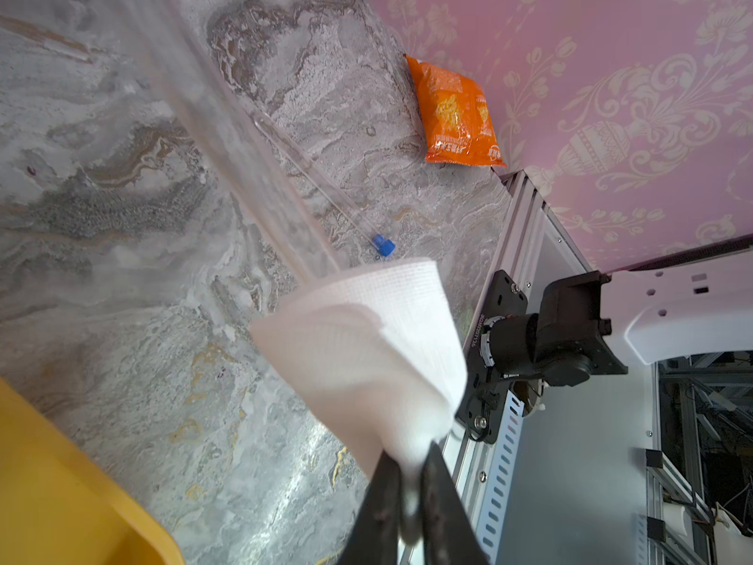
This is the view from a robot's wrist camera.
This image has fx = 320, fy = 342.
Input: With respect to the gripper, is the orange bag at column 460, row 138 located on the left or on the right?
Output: right
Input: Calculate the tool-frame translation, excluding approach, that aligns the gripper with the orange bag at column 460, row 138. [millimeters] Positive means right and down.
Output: [61, -55]
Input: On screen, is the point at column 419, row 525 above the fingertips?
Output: no
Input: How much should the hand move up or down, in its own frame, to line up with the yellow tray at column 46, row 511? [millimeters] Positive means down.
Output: 79
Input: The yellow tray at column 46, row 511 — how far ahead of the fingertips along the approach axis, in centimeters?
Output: 2.9
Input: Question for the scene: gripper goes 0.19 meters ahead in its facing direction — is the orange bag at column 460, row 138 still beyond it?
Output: yes
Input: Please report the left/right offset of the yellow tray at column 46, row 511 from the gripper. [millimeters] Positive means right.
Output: -181
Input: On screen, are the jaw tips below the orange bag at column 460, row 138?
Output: yes
